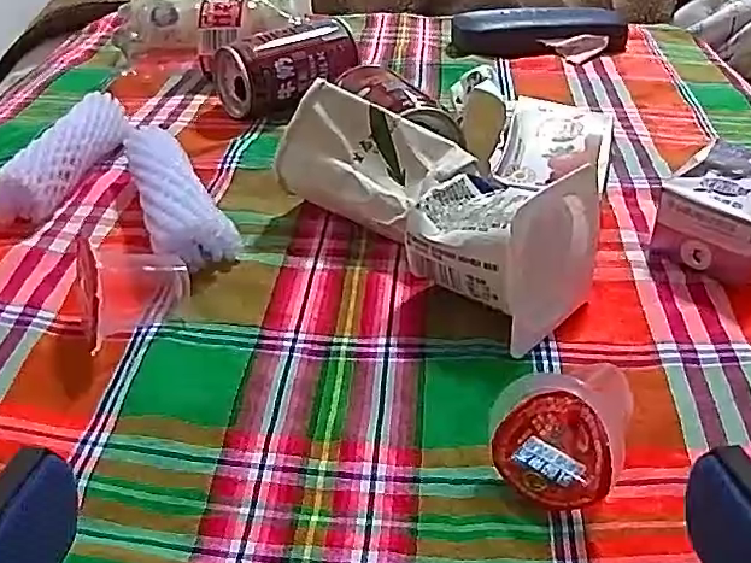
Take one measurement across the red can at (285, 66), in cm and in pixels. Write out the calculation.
Actual size ≈ 9.3 cm
Edges: (216, 90), (356, 43)
Size in the image = sqrt((356 - 216)^2 + (90 - 43)^2) = 148 px
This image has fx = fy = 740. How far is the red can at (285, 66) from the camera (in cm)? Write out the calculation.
Distance from the camera = focal length * actual size / size in the image = 740 * 9.3 / 148 = 46.5 cm
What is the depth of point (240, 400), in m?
0.252
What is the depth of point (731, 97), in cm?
48.9
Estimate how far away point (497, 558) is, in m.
0.197
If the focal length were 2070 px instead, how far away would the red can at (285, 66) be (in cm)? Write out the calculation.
Distance from the camera = focal length * actual size / size in the image = 2070 * 9.3 / 148 = 130.1 cm
